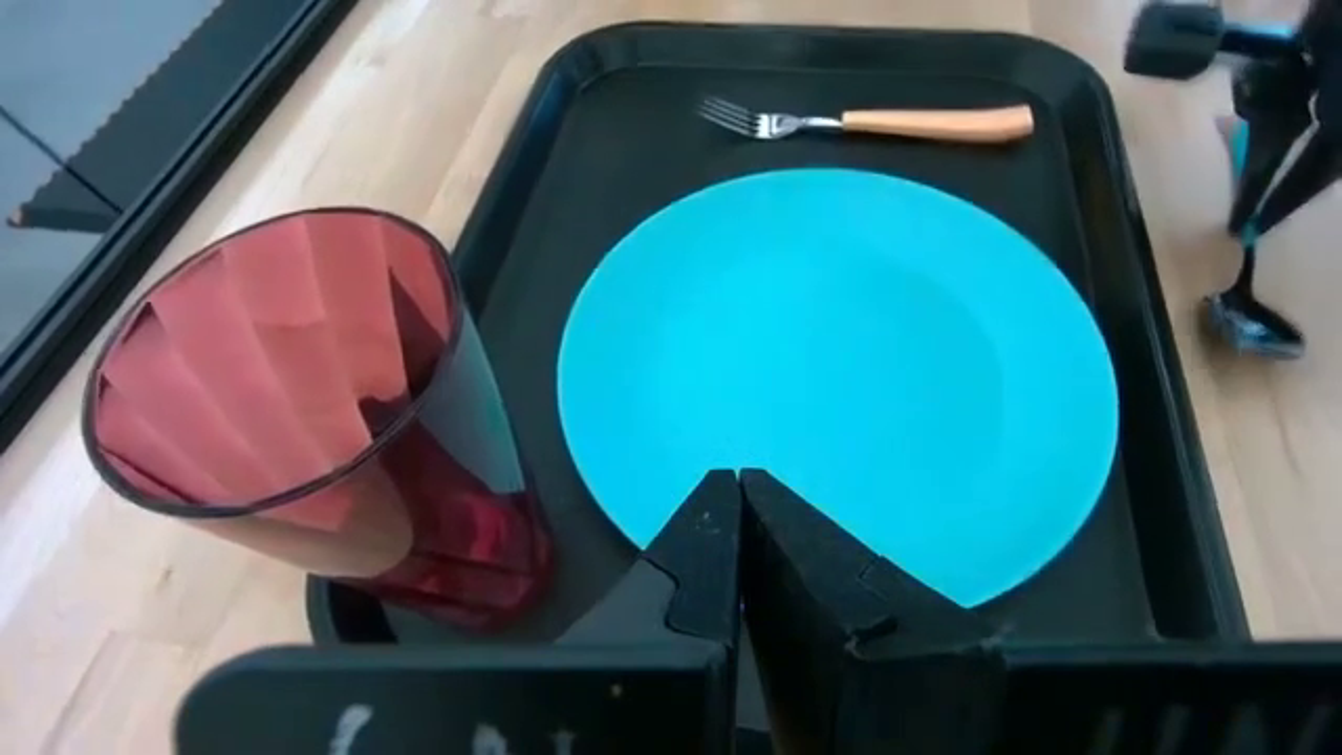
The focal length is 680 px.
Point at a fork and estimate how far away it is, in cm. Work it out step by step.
Location: (999, 124)
Endpoints: (701, 117), (1032, 126)
Size in pixels = √((1032 − 701)² + (126 − 117)²) = 331 px
Physical size ≈ 20.3 cm
Depth = focal length × physical size ÷ size in pixels = 680 × 20.3 ÷ 331 = 41.7 cm
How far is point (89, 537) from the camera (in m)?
0.313
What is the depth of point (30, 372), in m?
0.357
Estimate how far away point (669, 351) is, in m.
0.336
